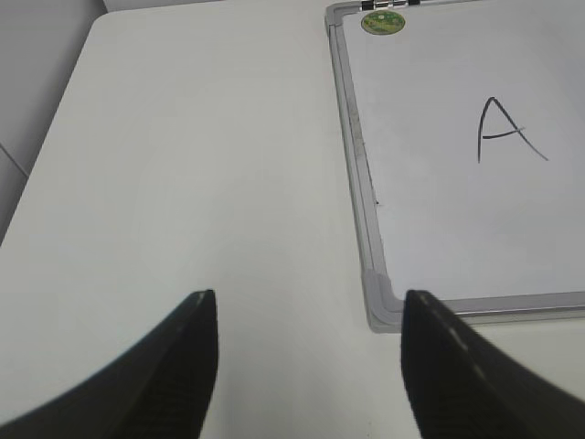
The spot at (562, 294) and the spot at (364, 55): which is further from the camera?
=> The spot at (364, 55) is further away.
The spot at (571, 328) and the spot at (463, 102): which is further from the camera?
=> The spot at (463, 102) is further away.
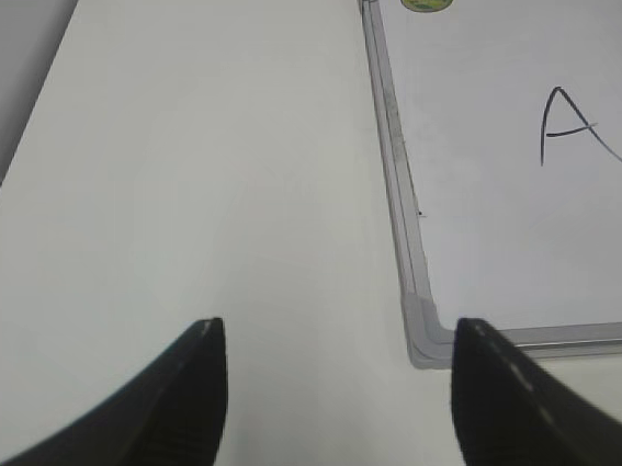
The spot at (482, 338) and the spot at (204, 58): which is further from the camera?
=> The spot at (204, 58) is further away.
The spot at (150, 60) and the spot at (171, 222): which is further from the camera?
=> The spot at (150, 60) is further away.
